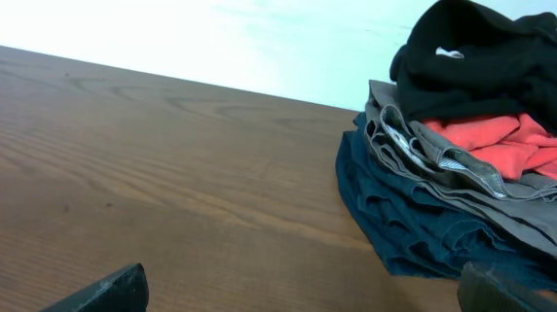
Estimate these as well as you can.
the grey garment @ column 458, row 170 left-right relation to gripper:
right
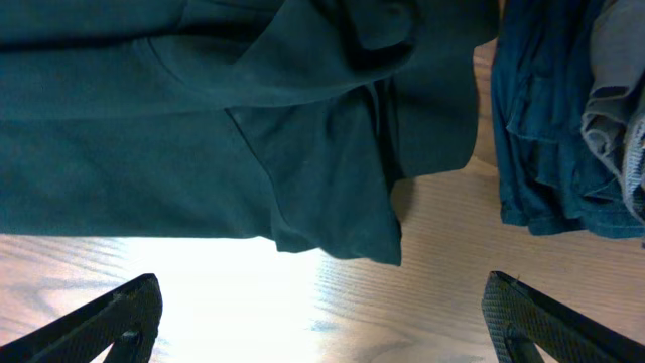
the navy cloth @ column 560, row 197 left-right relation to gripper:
right
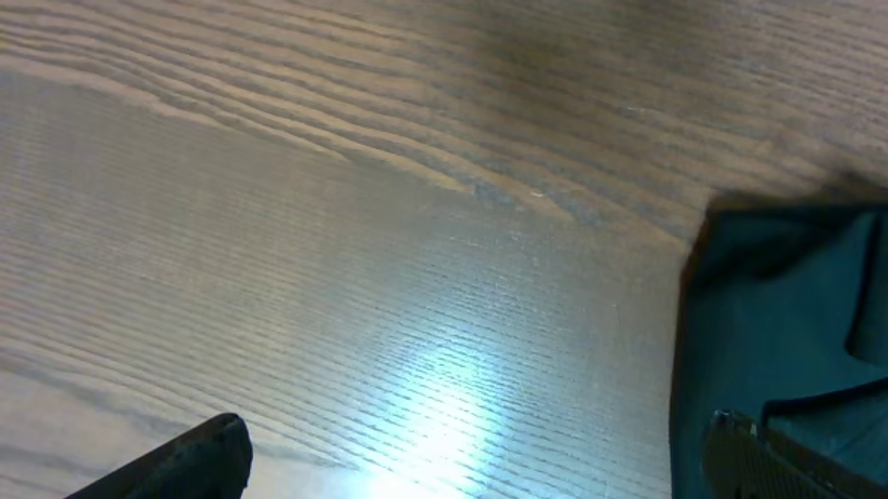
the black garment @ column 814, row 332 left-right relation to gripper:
right
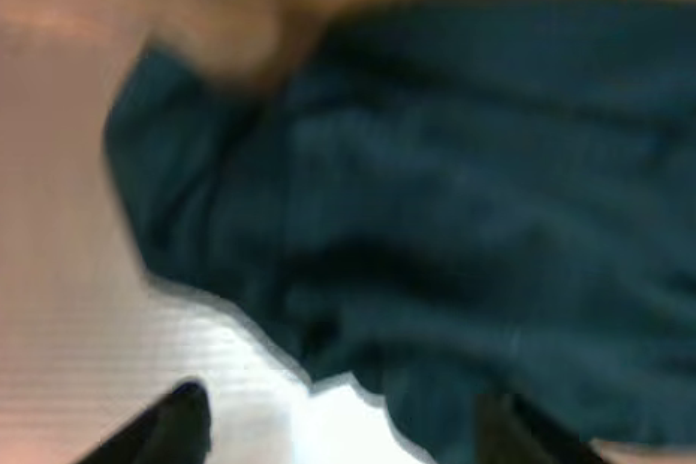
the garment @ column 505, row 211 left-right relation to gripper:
right
